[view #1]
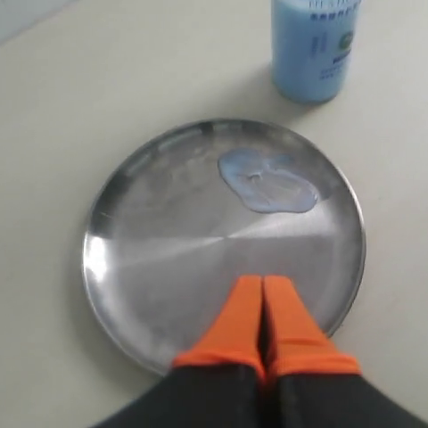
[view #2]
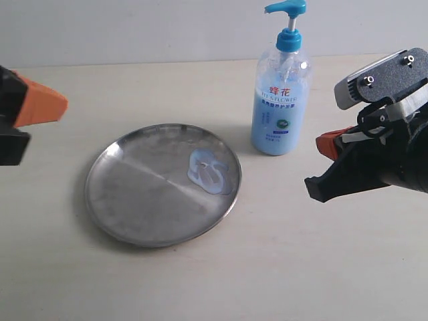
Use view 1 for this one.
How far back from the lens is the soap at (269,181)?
17.6 inches

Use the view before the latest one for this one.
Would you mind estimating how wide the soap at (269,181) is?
3.4 inches

